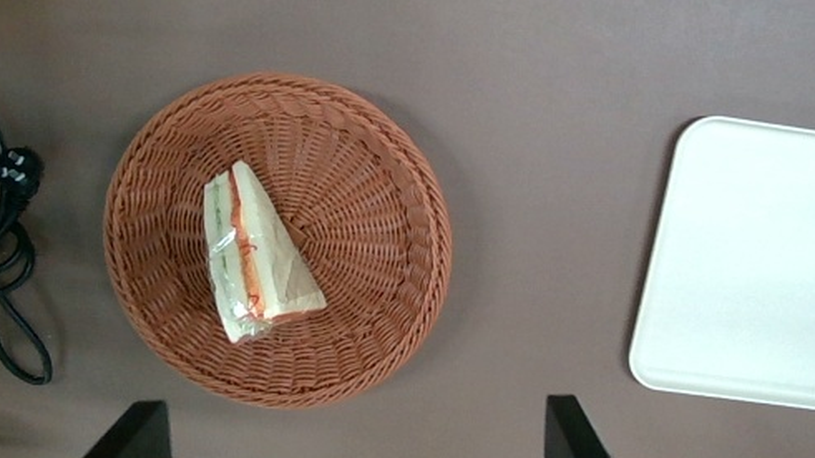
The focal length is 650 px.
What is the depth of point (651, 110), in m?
0.57
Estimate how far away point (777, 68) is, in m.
0.56
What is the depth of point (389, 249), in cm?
57.9
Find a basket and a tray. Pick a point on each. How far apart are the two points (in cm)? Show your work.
Basket: at (362, 201), depth ≈ 56.8 cm
Tray: at (810, 267), depth ≈ 59.6 cm
Difference across the image ≈ 41.8 cm
Depth difference = 59.6 - 56.8 = 2.8 cm
Total distance = sqrt(difference across the image^2 + depth difference^2) = sqrt(41.8^2 + 2.8^2) = 41.9 cm
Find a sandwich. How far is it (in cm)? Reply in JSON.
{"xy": [251, 258], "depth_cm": 49.6}
